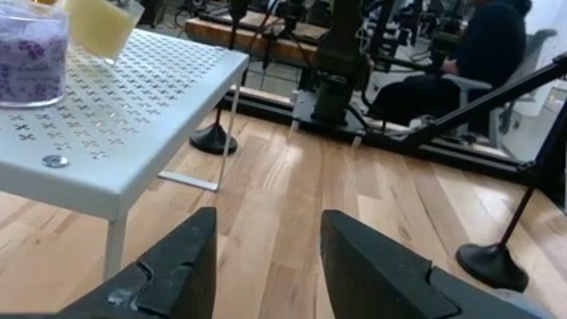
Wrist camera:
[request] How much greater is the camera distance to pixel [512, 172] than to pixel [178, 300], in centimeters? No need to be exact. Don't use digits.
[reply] seventy-six centimetres
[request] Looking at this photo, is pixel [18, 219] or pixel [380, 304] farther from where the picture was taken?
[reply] pixel [18, 219]
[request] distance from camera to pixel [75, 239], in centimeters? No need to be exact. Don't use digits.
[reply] thirty-five centimetres
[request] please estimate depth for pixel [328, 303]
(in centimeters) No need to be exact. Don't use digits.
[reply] thirty-seven centimetres
